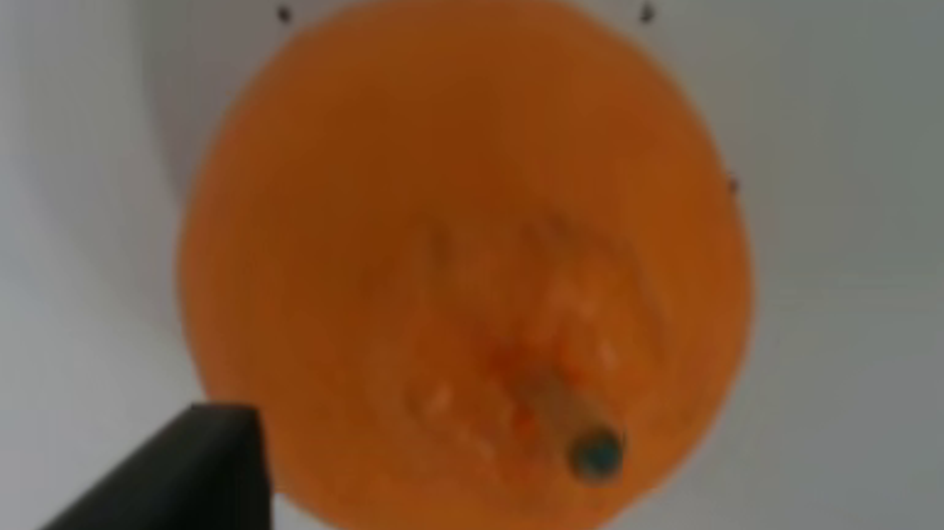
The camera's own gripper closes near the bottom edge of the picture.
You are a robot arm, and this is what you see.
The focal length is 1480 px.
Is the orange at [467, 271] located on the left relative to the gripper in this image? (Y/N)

Y

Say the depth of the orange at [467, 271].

0.174 metres

